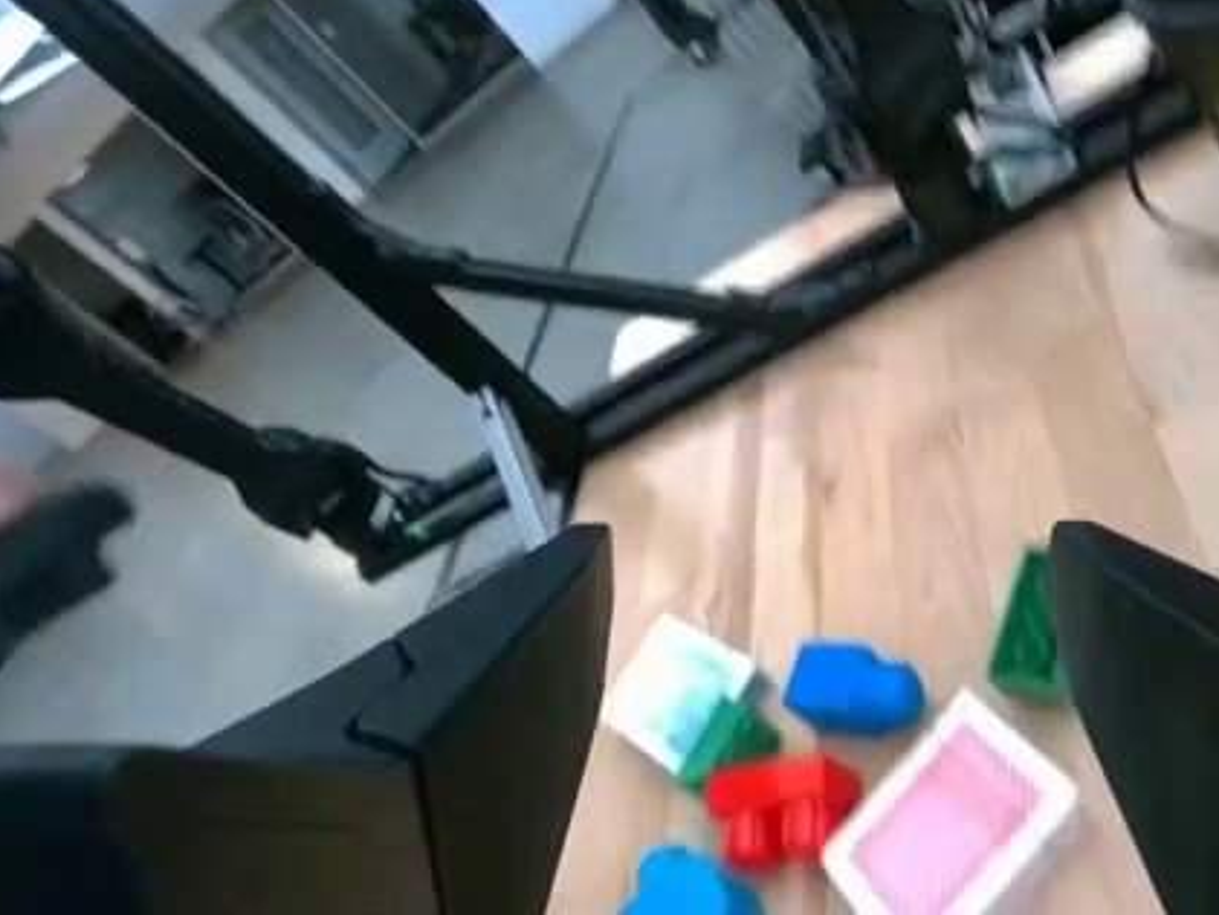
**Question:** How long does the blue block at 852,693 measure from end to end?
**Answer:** roughly 63 millimeters

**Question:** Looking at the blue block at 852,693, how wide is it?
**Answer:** roughly 40 millimeters

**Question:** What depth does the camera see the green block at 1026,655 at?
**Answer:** roughly 376 millimeters

